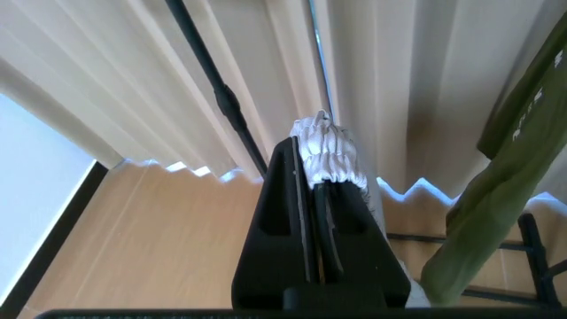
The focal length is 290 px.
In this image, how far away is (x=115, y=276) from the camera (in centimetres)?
138.5

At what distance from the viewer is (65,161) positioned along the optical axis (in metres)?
1.486

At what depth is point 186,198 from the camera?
1.477m

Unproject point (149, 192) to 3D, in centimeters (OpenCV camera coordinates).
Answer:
(-72.2, 18.0, 157.1)

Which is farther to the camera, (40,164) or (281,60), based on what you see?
(40,164)

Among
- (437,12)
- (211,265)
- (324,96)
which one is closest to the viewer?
(437,12)

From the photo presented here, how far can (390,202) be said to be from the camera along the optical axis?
1.173 m

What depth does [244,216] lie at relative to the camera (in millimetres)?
1329

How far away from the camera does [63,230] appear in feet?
5.019

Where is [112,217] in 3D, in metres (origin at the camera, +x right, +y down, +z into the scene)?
(-0.933, 0.319, 1.575)

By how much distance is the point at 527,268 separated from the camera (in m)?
0.913

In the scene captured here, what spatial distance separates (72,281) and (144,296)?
469mm

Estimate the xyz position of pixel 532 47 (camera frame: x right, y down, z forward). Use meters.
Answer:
(0.499, -0.223, 0.565)

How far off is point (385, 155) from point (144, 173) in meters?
1.313

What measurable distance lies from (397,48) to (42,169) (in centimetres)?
164.6

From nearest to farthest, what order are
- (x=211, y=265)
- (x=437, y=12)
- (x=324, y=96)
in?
(x=437, y=12), (x=324, y=96), (x=211, y=265)

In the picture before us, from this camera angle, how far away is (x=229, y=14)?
59.1cm

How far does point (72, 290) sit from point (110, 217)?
38.0 centimetres

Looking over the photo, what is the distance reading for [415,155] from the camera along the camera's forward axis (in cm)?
98.5

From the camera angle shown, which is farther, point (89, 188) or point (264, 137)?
point (89, 188)

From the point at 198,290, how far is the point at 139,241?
17.73 inches

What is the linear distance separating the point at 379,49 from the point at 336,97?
0.168 m

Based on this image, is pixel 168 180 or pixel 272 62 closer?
pixel 272 62
